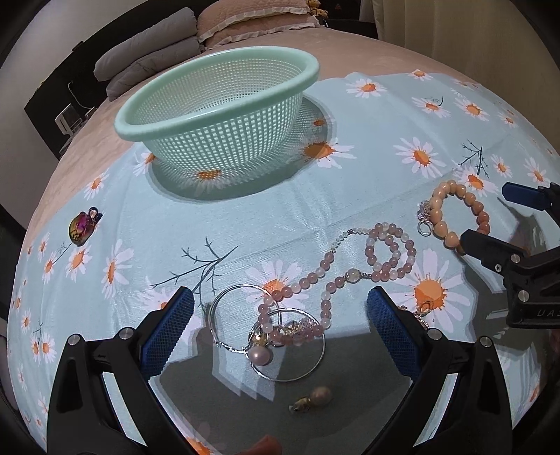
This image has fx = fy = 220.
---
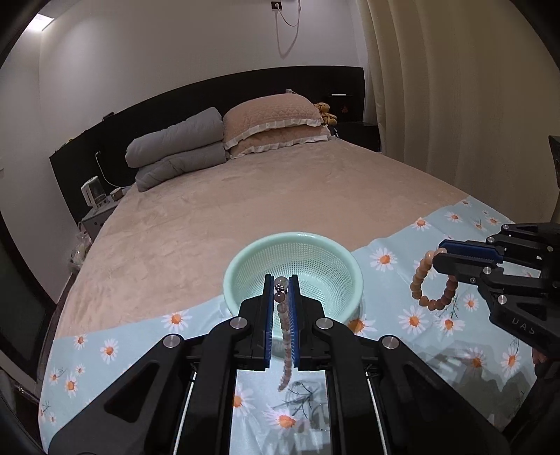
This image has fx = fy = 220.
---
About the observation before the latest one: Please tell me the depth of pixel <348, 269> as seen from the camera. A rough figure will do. 129 mm
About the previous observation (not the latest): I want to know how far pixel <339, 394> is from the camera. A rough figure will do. 88 mm
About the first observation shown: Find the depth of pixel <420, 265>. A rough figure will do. 121 mm
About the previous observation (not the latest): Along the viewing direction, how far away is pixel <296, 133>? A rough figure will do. 209 mm
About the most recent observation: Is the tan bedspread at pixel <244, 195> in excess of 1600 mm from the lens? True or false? false
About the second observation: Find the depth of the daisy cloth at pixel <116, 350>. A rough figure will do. 285 mm
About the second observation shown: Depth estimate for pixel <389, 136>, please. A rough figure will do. 1393 mm
